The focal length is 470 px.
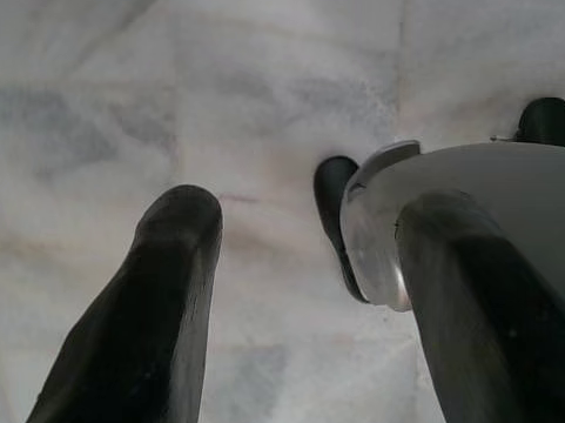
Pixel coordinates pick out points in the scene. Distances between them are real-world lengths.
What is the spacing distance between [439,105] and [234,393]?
1.567ft

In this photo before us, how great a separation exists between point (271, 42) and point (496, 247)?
554 mm

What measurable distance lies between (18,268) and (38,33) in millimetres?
312

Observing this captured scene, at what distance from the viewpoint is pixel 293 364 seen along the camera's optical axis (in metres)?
0.663

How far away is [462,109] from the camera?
23.58 inches

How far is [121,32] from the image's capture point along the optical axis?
57.5 centimetres

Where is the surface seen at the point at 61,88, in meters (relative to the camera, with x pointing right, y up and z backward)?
(-0.283, 0.157, -0.586)

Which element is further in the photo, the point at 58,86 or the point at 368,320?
the point at 368,320

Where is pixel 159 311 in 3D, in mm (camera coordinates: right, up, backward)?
(-16, -13, -62)

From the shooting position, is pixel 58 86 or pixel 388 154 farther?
pixel 58 86

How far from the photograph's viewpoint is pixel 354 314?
2.155ft

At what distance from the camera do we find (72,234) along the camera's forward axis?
626mm

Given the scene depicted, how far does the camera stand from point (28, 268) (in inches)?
24.95

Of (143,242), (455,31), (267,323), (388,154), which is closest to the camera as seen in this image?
(143,242)

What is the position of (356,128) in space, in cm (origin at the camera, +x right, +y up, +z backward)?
(9.4, 10.7, -60.9)

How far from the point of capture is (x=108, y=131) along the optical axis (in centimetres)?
60.0

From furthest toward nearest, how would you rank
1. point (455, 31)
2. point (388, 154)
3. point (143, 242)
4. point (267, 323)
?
point (267, 323)
point (455, 31)
point (388, 154)
point (143, 242)

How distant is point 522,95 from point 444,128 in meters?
0.106

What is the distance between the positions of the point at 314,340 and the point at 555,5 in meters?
0.532

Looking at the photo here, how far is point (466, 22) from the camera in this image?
1.904 feet

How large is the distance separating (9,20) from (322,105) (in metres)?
0.405

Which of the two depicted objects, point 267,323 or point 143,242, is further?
point 267,323

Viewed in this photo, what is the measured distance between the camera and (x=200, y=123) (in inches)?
23.61
